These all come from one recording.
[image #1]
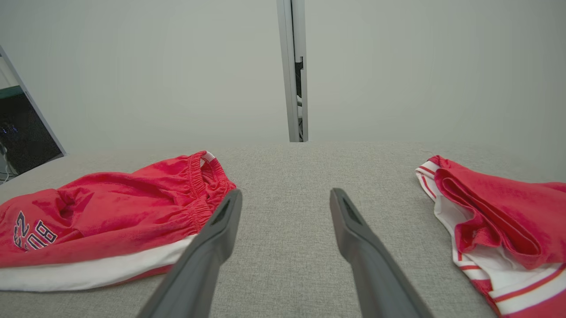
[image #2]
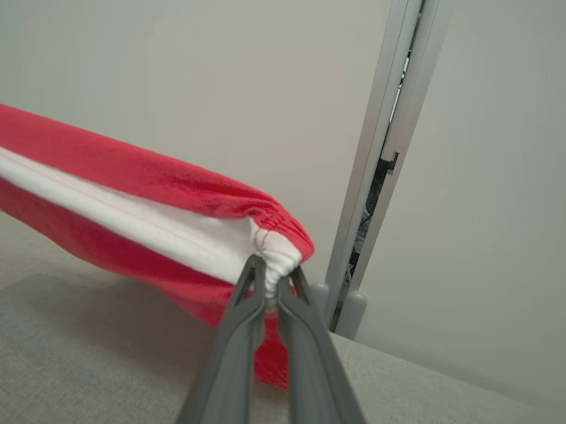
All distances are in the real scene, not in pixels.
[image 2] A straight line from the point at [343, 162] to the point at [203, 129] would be two hundred fifty-one millimetres long.
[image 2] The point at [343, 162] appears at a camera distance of four hundred sixty millimetres.
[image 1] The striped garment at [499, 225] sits one hundred seventy-seven millimetres from the camera.
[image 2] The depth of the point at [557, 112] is three hundred fifty-eight millimetres.
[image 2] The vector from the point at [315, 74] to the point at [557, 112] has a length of three hundred millimetres.
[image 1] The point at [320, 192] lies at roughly two hundred eighty-six millimetres from the camera.
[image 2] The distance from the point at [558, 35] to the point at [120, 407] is five hundred fifty-three millimetres.
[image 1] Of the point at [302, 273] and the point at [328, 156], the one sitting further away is the point at [328, 156].
